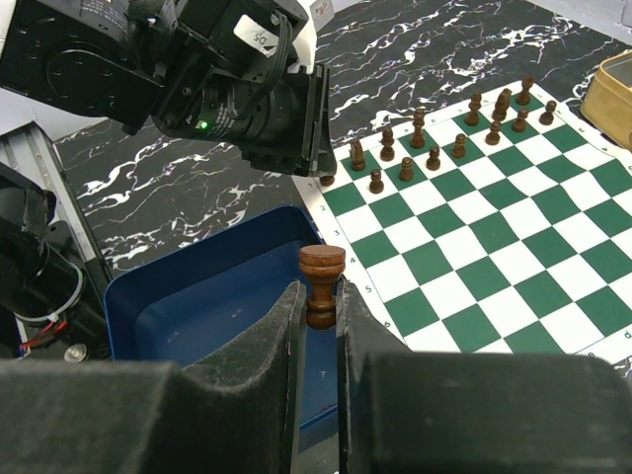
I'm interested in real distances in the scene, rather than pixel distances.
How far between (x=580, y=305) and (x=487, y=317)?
0.08 meters

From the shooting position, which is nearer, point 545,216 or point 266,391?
point 266,391

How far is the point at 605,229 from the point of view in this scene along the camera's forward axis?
389 millimetres

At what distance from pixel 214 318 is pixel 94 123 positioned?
1.308 ft

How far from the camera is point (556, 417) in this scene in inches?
1.19

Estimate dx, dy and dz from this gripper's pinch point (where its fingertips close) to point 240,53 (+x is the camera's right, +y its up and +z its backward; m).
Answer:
(-0.049, 0.134, -0.123)

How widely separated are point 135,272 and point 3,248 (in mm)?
93

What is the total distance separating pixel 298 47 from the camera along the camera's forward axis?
339 millimetres

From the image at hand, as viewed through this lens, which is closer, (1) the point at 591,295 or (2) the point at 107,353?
(1) the point at 591,295

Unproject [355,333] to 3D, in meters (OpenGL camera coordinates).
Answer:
(0.009, -0.021, -0.094)

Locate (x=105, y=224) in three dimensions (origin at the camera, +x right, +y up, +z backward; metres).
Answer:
(-0.234, 0.014, -0.491)

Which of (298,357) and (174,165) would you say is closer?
(298,357)

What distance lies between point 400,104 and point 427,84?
5.4 cm

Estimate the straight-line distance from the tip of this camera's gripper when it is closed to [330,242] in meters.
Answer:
0.28

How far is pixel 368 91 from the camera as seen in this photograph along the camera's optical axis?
565 millimetres

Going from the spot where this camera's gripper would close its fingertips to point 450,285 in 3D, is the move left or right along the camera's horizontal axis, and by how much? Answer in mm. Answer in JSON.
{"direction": "right", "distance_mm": 120}

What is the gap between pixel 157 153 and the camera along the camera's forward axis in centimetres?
55.1

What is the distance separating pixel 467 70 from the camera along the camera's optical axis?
563 millimetres

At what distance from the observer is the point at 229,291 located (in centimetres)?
41.1

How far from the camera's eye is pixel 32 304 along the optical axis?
38.7 cm

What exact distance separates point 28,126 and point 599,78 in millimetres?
735

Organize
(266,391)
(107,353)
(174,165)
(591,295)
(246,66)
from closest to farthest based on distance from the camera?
(266,391) → (246,66) → (591,295) → (107,353) → (174,165)

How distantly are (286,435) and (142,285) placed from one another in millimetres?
336

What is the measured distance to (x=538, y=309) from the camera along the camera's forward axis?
1.164 feet

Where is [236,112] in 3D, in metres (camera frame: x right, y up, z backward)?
(-0.055, 0.087, -0.304)

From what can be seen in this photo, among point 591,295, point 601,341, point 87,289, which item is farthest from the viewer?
point 87,289

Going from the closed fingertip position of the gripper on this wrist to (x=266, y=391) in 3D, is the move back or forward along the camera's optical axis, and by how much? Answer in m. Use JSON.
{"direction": "back", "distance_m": 0.081}
